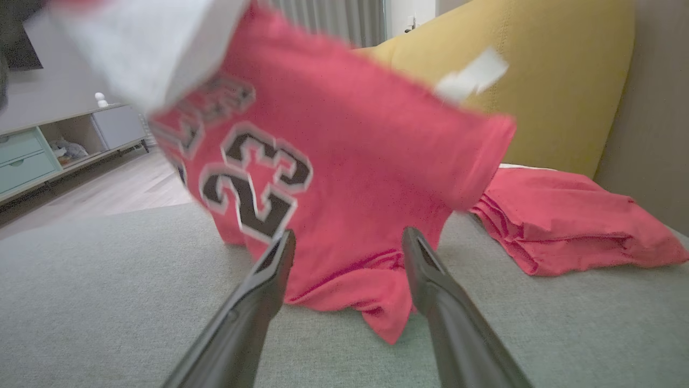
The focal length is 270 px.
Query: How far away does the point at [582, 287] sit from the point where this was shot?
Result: The camera is 0.210 m from the point at [582, 287].
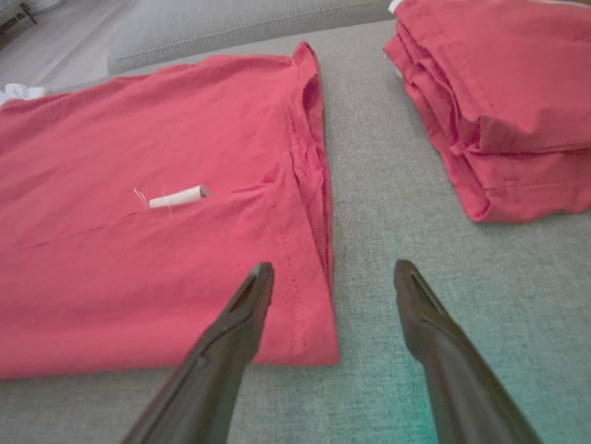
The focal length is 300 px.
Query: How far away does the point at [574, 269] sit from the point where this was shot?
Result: The camera is 0.112 m from the point at [574, 269].
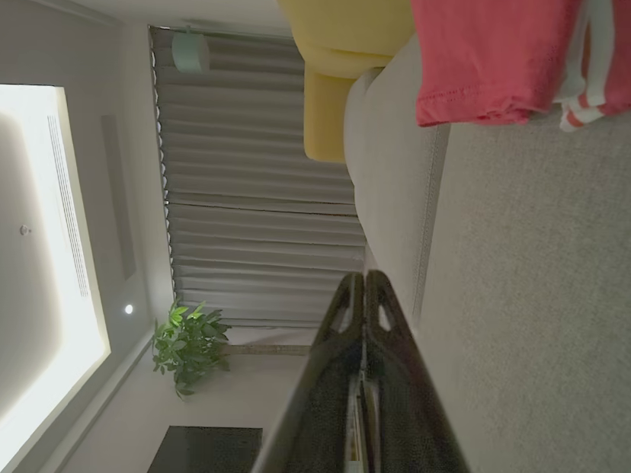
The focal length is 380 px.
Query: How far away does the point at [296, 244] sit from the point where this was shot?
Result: The camera is 4.011 m from the point at [296, 244].
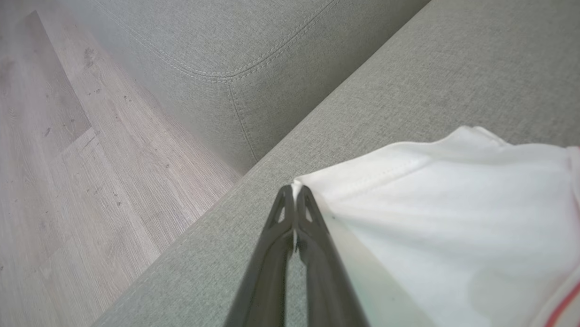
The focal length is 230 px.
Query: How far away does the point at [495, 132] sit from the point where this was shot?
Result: The camera is 0.135 m from the point at [495, 132].
